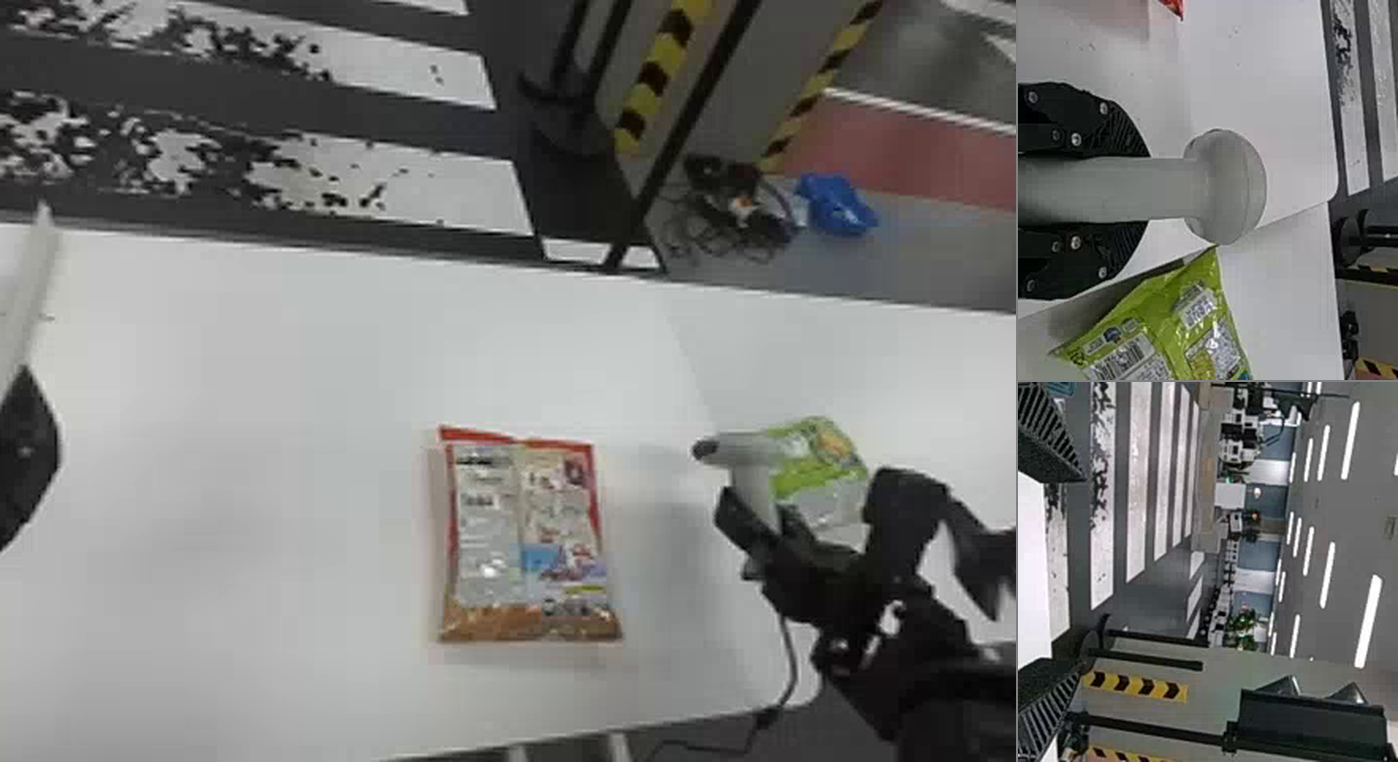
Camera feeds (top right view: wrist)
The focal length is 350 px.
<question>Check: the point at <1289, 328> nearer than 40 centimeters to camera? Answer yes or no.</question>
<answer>No</answer>
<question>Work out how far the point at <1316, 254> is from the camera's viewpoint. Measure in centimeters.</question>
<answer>56.1 centimeters</answer>
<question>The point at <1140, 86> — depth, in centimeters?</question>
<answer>28.8 centimeters</answer>
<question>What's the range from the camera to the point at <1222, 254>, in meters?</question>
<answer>0.409 meters</answer>
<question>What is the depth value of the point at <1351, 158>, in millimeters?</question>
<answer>2334 millimeters</answer>
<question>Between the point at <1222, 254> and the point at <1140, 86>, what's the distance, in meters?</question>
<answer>0.213 meters</answer>
